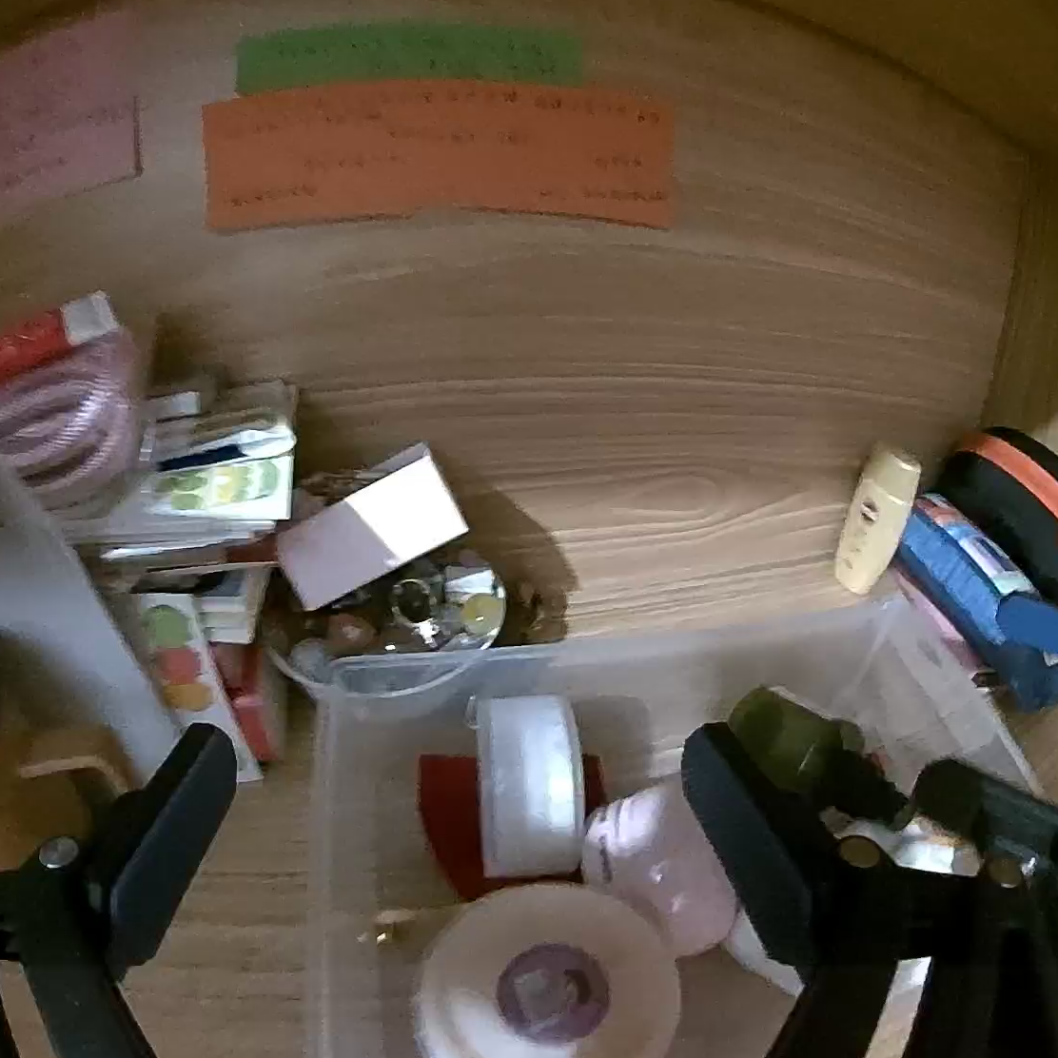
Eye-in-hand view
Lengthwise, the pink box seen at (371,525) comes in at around 7 centimeters.
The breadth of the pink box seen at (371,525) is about 3 centimeters.
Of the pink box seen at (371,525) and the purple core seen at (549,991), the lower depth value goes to the purple core.
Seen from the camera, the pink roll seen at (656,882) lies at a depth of 14 centimeters.
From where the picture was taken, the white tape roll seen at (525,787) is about 17 centimeters away.
